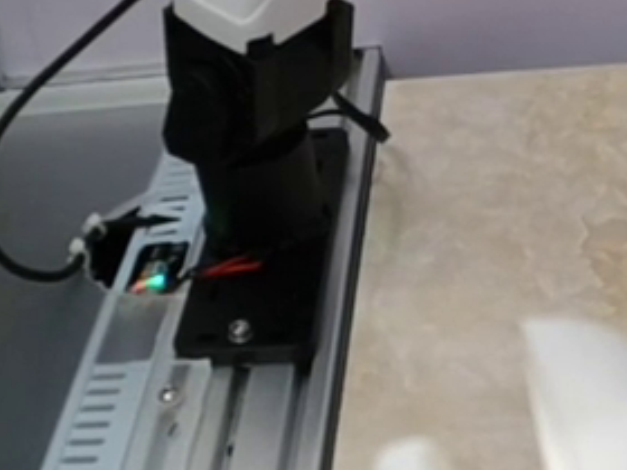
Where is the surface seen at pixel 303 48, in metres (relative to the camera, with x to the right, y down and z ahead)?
(-0.005, -0.086, 0.525)

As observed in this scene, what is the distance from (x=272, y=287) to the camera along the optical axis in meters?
0.576

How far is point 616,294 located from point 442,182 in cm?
14.0

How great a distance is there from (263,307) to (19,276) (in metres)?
0.157

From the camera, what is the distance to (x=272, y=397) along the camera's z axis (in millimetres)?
529

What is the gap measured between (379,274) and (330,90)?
0.099 metres

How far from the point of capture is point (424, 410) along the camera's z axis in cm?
50.5

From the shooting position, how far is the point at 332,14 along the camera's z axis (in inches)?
20.80

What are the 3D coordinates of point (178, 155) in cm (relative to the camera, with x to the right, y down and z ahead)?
(-6.7, -3.9, 56.6)

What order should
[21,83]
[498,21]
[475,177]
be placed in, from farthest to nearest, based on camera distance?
[21,83] → [498,21] → [475,177]

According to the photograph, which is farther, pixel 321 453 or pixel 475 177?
pixel 475 177

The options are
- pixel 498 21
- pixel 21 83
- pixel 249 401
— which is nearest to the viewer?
pixel 249 401

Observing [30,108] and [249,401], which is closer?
[249,401]

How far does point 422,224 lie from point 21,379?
0.741 ft

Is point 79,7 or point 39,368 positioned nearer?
point 39,368

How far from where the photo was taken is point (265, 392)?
0.531 m

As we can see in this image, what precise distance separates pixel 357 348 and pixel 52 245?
0.696 ft

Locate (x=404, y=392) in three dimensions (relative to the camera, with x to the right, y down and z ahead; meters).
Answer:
(0.041, 0.072, 0.517)

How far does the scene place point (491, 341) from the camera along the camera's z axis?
1.755 ft

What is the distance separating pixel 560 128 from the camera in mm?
675

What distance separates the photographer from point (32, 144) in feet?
2.497

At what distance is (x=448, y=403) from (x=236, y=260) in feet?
0.482

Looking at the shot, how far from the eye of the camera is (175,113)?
0.550 m
